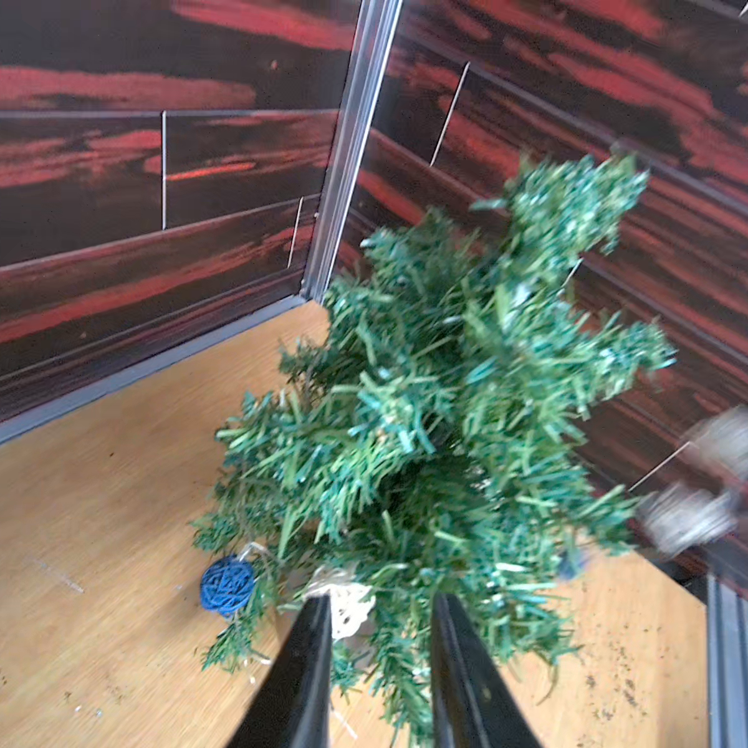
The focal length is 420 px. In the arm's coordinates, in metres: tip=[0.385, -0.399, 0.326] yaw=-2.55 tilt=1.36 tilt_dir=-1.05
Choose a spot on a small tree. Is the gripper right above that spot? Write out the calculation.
Small tree: pixel (404, 471)
Where the gripper would land: below the picture
Offset right in the picture ≈ 0.034 m
Offset up in the picture ≈ 0.092 m
Picture right, in the arm's axes = (cos(yaw), sin(yaw)) = (cos(-2.55), sin(-2.55)) = (-0.830, -0.558)
Picture up, in the arm's axes = (-sin(yaw), cos(yaw)) = (0.558, -0.830)
Move = offset right · picture right + offset up · picture up = 0.034 · (-0.830, -0.558) + 0.092 · (0.558, -0.830) = (0.023, -0.095) m
Goal = tip + move = (0.385, -0.399) + (0.023, -0.095) = (0.408, -0.494) m
Length of the move = √(0.023² + (-0.095)²) = 0.098 m
Lined up (within 0.02 m)? 0.098 ≥ 0.02, so no
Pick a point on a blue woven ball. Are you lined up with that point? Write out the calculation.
Blue woven ball: pixel (229, 580)
Where the gripper would land: below the picture
Offset right in the picture ≈ -0.038 m
Offset up in the picture ≈ 0.076 m
Picture right, in the arm's axes = (cos(yaw), sin(yaw)) = (cos(-2.55), sin(-2.55)) = (-0.830, -0.558)
Picture up, in the arm's axes = (-sin(yaw), cos(yaw)) = (0.558, -0.830)
Move = offset right · picture right + offset up · picture up = -0.038 · (-0.830, -0.558) + 0.076 · (0.558, -0.830) = (0.074, -0.042) m
Goal = tip + move = (0.385, -0.399) + (0.074, -0.042) = (0.459, -0.441) m
Length of the move = √(0.074² + (-0.042)²) = 0.085 m
Lined up (within 0.02 m)? 0.085 ≥ 0.02, so no
